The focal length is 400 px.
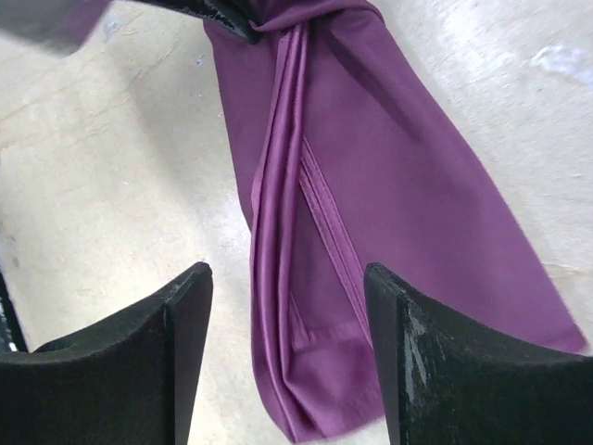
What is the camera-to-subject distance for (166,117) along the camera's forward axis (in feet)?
0.845

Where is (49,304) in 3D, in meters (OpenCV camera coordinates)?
(-0.178, 0.059, 0.285)

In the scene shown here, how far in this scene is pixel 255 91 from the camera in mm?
225

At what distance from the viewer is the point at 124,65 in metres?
0.274

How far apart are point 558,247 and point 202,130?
0.649 feet

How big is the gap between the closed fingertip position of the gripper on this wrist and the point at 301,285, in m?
0.059

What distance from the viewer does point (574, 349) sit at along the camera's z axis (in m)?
0.166

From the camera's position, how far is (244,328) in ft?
0.744

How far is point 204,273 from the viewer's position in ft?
0.440

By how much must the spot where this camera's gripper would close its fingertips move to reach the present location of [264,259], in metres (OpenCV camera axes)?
(-0.013, 0.001, 0.052)

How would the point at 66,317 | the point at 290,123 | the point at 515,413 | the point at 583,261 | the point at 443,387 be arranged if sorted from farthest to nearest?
1. the point at 66,317
2. the point at 290,123
3. the point at 583,261
4. the point at 443,387
5. the point at 515,413

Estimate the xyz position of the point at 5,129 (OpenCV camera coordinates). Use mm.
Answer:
(-233, -74, 316)

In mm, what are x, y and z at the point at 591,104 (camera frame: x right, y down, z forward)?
(127, -51, 174)

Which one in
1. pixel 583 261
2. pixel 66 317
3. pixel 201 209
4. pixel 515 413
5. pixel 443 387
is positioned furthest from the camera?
pixel 66 317

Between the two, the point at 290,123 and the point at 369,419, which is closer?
the point at 369,419

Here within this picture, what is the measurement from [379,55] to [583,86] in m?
0.090

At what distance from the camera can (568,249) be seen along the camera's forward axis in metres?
0.173

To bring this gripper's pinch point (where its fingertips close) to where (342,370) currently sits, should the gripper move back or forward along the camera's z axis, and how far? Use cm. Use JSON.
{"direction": "forward", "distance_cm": 4.6}

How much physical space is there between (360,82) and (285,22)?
0.051 metres

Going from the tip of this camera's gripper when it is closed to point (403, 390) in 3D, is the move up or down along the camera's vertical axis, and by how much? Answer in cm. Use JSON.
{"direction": "down", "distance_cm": 2.5}

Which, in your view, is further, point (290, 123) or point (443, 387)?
point (290, 123)

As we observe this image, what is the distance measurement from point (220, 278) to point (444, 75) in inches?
6.34

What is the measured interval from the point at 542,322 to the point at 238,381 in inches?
6.14

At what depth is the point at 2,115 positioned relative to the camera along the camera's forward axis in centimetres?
31.9

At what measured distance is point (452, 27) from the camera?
0.646 ft

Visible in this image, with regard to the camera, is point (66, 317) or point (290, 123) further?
point (66, 317)

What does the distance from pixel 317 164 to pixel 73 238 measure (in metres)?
0.187
